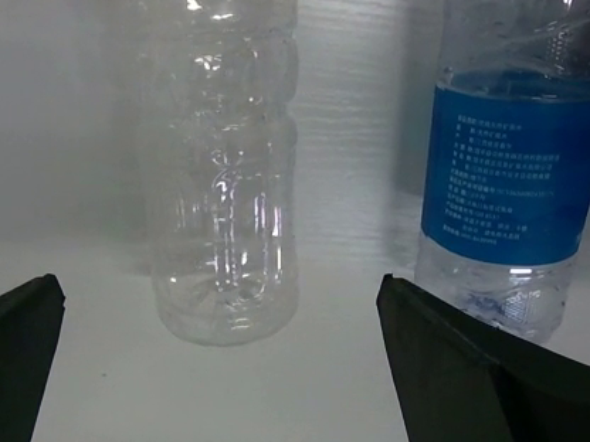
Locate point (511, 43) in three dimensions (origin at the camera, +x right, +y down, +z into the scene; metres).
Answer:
(0.072, -0.060, 0.193)

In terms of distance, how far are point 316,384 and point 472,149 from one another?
0.548 feet

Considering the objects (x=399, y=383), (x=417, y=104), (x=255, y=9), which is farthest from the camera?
(x=417, y=104)

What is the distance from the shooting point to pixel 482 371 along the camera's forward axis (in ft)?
0.300

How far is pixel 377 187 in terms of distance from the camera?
26.7cm

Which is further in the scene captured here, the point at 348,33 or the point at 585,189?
the point at 348,33

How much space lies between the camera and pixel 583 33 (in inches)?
7.43

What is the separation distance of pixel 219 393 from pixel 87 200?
0.133 m

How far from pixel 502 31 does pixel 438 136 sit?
0.147ft

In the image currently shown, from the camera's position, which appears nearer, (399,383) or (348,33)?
(399,383)

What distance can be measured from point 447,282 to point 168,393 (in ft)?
0.548

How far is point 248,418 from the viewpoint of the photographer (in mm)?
321

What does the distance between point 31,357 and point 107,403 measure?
202mm

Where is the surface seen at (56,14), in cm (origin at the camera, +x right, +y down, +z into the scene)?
(-9.8, -8.5, 21.8)

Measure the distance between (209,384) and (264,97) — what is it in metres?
0.164

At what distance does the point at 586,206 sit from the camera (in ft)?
0.713

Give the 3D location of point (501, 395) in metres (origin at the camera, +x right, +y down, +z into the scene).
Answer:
(0.031, 0.026, 0.086)

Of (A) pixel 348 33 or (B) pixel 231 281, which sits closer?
(A) pixel 348 33

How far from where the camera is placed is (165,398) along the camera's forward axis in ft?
1.013

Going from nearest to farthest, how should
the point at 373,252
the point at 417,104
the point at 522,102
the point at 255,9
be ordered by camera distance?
the point at 522,102
the point at 255,9
the point at 417,104
the point at 373,252

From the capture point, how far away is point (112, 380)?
300mm

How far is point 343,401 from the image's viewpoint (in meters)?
0.321

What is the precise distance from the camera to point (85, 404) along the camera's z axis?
30.5 centimetres
